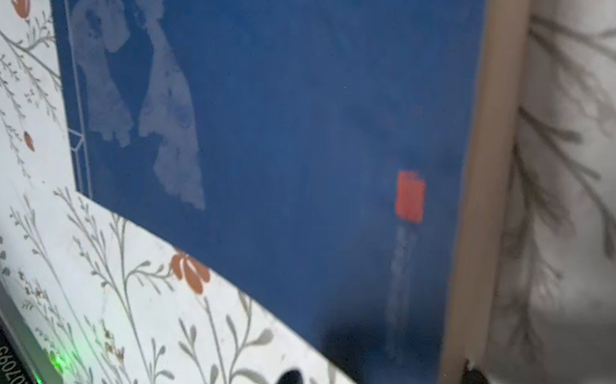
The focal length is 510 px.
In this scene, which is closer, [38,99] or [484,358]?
[484,358]

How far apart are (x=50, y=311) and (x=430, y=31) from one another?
0.22 metres

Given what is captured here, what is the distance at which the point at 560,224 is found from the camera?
0.08 m

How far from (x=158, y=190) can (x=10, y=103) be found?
106 millimetres

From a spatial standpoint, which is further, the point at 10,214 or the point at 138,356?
the point at 10,214

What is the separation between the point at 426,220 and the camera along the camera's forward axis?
0.08m

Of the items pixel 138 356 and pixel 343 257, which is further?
pixel 138 356

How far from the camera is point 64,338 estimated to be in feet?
0.76

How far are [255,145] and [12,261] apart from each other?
0.19 metres

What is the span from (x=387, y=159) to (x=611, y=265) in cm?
3.9

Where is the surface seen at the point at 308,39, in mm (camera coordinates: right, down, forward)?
(0, -24, 81)

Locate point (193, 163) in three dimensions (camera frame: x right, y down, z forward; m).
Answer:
(-0.024, -0.007, 0.114)

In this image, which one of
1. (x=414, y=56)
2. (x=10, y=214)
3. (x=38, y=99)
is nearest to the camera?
(x=414, y=56)

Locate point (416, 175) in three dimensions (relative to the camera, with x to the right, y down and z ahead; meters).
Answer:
(0.017, -0.003, 0.076)

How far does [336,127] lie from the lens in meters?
0.08

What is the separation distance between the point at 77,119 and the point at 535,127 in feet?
0.39

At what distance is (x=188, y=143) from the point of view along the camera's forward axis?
114 millimetres

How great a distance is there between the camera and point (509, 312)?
91 millimetres

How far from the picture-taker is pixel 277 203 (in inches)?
3.91

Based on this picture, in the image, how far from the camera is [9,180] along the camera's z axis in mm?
222

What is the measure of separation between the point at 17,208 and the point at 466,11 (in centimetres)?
21.2

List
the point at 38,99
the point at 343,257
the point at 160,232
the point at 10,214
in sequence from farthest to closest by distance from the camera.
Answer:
the point at 10,214 > the point at 38,99 > the point at 160,232 > the point at 343,257

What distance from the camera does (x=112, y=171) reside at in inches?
5.52
